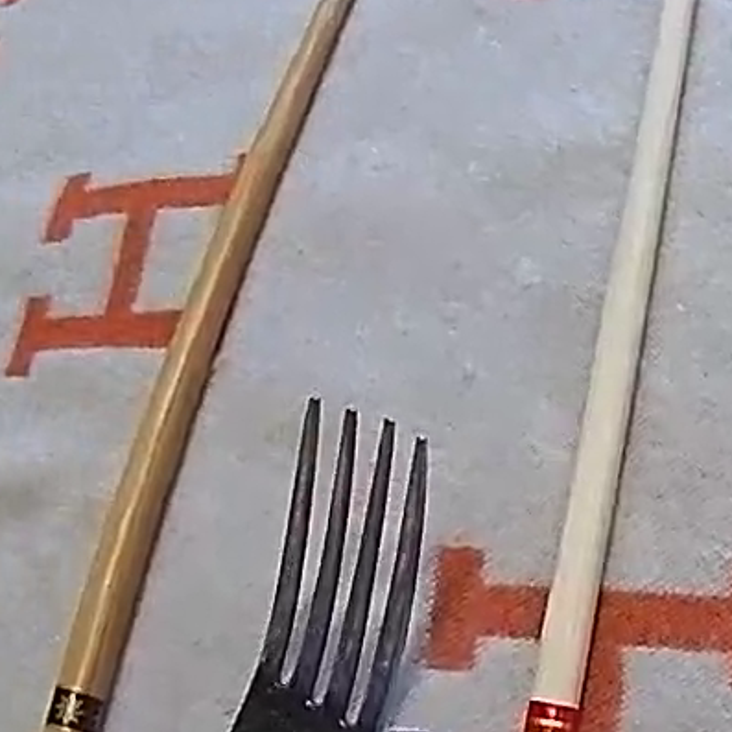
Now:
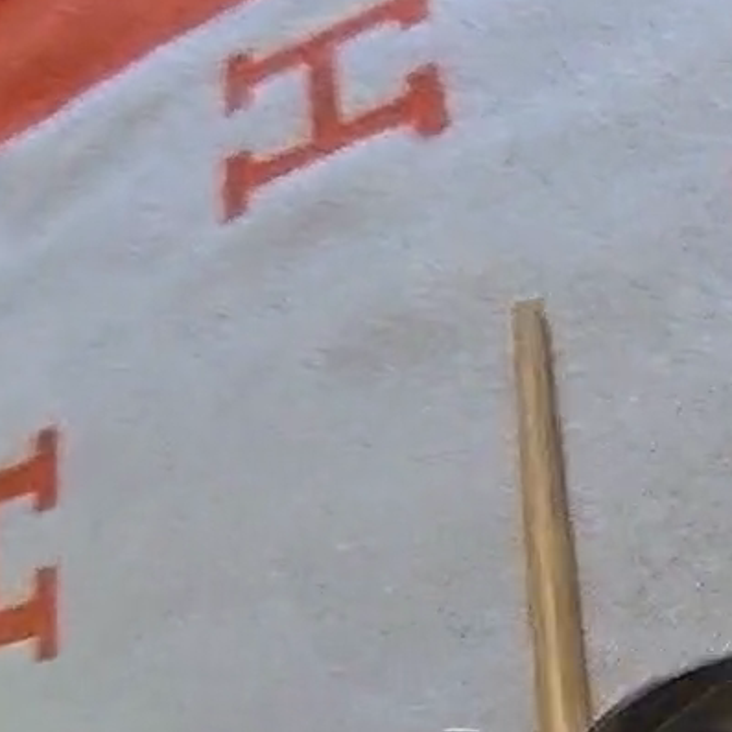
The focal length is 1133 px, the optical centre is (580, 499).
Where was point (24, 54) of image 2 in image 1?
out of view
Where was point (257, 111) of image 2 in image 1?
out of view
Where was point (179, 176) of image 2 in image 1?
out of view
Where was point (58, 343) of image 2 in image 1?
out of view
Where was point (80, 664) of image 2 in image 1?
out of view
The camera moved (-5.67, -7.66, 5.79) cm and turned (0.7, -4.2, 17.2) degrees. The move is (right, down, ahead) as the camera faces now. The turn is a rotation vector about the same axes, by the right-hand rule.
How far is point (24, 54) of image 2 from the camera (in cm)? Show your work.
Match in image 1: out of view, so can't triangulate
Depth by eye ≈ 24.7 cm
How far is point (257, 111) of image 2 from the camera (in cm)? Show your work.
Match in image 1: out of view, so can't triangulate
Depth by eye ≈ 19.9 cm
